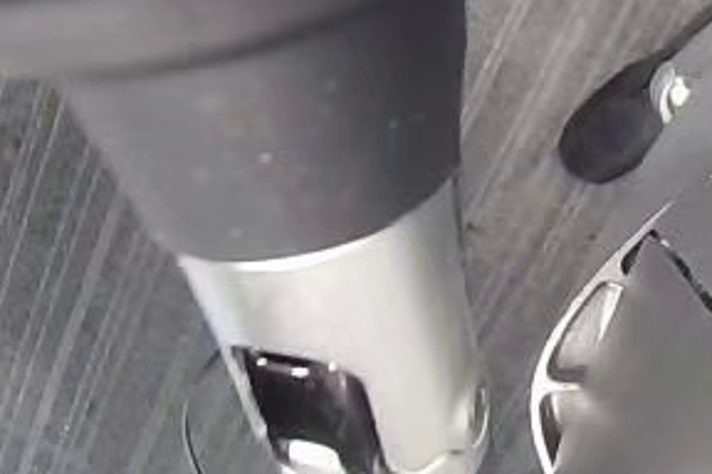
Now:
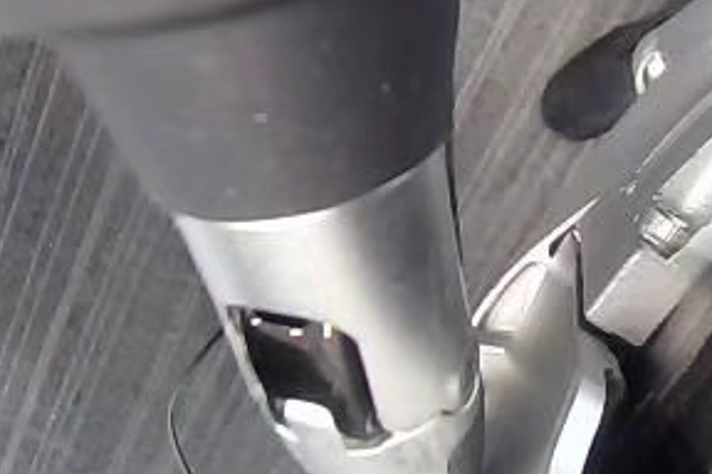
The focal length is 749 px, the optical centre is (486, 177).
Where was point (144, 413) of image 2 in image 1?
[159, 422]
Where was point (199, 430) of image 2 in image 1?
[214, 441]
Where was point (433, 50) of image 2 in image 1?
on the gripper
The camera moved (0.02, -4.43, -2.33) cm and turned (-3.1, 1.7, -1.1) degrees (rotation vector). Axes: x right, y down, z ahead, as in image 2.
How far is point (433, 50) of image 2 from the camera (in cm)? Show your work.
Same point in image 1: it moves with the camera, so can't triangulate
Depth by eye ≈ 6.6 cm
